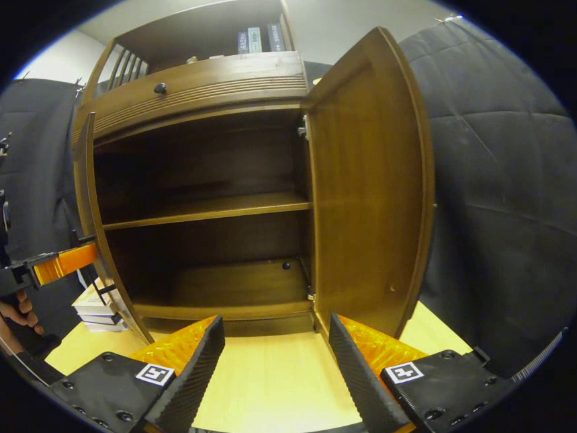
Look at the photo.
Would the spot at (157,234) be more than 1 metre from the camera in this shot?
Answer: No.
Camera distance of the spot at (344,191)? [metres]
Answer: 0.259 metres.
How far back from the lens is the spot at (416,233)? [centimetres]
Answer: 13.2 centimetres.
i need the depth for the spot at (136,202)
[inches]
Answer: 23.9 inches.
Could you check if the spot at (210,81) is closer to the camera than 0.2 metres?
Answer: No.
